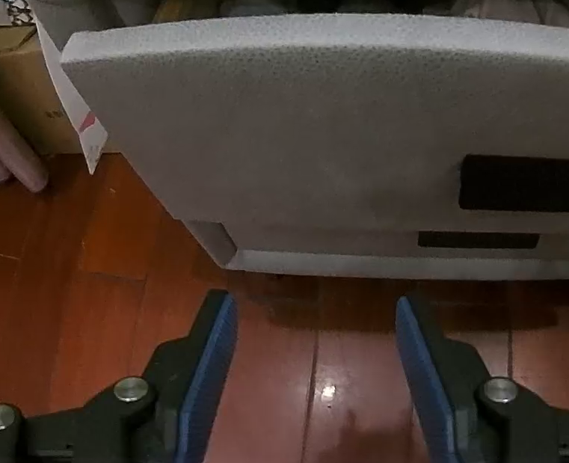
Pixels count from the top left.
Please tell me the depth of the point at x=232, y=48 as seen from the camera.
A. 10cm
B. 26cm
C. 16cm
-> C
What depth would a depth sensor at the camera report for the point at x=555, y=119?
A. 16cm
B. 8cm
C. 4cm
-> A
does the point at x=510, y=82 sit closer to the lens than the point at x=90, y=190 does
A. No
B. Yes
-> B
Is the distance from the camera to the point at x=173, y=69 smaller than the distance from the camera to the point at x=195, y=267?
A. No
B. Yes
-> B
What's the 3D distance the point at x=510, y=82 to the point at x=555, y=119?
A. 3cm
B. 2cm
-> A
